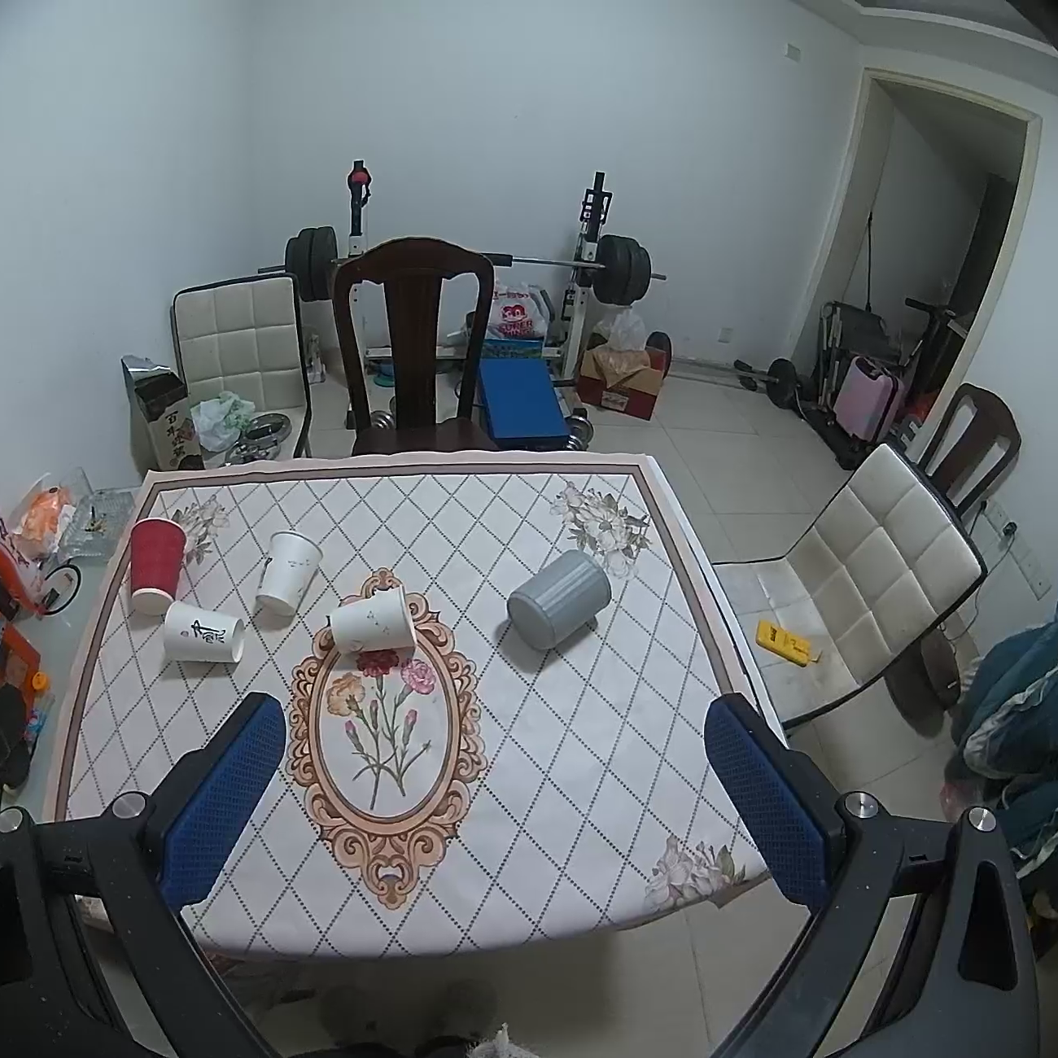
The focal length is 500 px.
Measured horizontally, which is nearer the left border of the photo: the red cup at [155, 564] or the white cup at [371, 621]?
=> The red cup.
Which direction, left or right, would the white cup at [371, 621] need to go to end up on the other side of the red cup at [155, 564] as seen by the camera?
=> Left.
